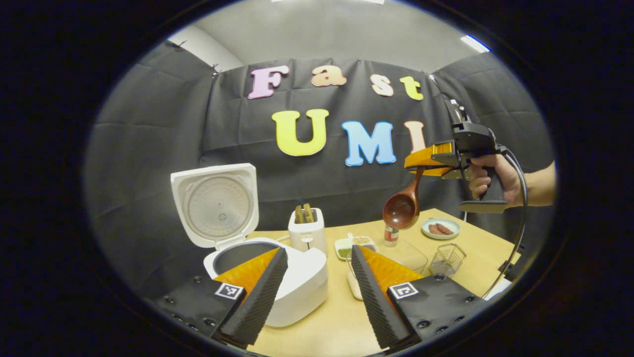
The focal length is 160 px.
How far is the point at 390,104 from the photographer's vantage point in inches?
33.95

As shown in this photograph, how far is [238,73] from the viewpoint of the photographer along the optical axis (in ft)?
2.481

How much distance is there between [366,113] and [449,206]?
3.317ft

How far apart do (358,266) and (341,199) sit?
84.1cm

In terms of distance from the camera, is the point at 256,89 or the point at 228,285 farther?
the point at 256,89

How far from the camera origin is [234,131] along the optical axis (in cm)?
82.0

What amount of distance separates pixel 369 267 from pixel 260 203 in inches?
35.30

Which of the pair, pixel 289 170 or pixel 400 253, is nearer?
pixel 400 253

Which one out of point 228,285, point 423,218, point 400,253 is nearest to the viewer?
point 228,285

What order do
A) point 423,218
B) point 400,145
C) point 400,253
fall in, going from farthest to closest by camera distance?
point 400,145 → point 423,218 → point 400,253

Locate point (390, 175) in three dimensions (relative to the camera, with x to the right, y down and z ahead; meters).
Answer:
(0.465, -0.046, 0.939)

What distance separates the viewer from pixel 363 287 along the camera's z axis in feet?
0.278

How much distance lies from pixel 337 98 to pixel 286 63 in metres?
0.486

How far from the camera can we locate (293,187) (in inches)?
35.70

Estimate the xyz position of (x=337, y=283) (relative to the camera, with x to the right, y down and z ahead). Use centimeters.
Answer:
(6.0, 35.6, 38.8)

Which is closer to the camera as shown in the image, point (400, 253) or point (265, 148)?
point (400, 253)

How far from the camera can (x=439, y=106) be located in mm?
823

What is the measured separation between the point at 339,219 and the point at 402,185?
19.69 inches

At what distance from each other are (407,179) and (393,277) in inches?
41.01

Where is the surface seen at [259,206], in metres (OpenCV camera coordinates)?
(-0.350, 0.172, 0.905)

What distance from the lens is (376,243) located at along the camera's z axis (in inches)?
23.67

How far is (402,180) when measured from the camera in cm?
94.9

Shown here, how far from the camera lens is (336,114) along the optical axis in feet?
2.823
